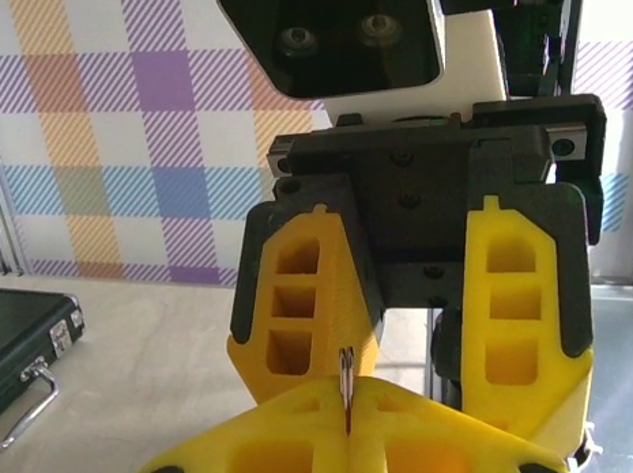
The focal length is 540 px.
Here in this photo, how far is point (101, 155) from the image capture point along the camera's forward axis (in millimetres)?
861

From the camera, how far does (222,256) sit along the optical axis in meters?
0.90

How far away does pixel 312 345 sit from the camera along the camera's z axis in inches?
4.76

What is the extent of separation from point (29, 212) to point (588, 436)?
0.90 meters

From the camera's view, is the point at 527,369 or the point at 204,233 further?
the point at 204,233

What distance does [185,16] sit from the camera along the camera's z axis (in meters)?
0.73

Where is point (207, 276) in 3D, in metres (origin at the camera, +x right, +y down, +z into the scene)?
(-0.183, 0.067, 0.919)

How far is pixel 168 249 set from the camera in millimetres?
913

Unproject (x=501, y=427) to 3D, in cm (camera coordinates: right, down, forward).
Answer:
(3.5, 3.6, 10.0)

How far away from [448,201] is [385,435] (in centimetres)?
9.0

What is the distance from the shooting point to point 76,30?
0.78 m

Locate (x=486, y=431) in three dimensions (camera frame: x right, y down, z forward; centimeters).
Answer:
(2.3, 2.6, 7.2)

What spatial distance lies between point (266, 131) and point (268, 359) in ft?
2.26

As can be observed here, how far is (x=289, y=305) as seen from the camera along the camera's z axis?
13.2 centimetres

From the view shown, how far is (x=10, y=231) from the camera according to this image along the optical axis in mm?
940

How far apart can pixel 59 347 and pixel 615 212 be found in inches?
29.53

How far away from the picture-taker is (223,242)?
88.4cm

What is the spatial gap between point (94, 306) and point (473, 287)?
76.9 centimetres

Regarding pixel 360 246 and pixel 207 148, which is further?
pixel 207 148

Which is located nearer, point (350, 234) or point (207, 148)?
point (350, 234)

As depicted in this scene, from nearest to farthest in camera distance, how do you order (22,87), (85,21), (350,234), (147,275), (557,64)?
1. (350,234)
2. (557,64)
3. (85,21)
4. (22,87)
5. (147,275)

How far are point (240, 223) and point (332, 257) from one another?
74.4 centimetres

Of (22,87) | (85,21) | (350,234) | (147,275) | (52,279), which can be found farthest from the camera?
(147,275)
